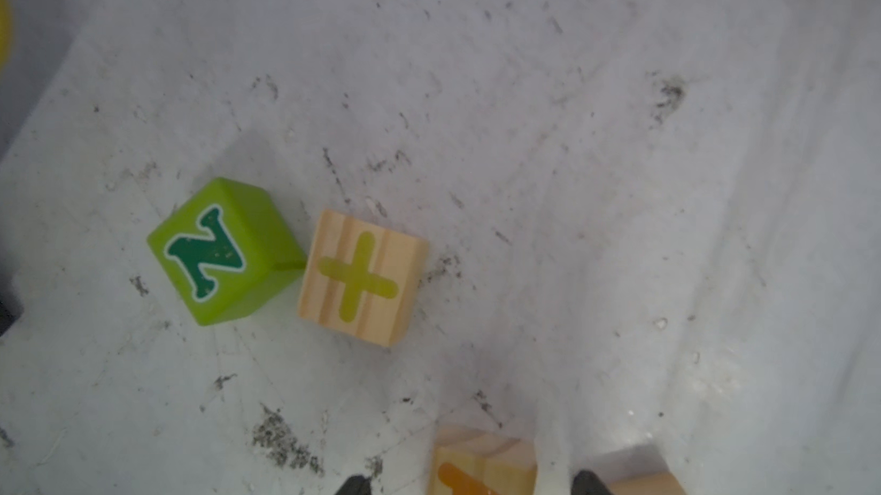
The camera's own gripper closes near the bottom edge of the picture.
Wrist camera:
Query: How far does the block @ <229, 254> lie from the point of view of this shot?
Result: Approximately 10 centimeters
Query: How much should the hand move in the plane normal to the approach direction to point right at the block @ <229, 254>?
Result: 7 centimeters left / 5 centimeters up
